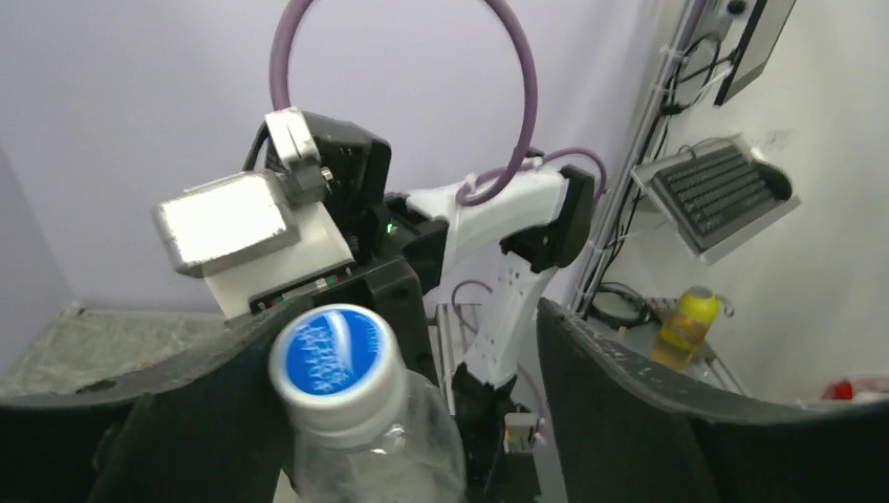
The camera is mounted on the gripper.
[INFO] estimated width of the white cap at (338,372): 29 millimeters.
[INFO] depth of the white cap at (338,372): 106 millimeters.
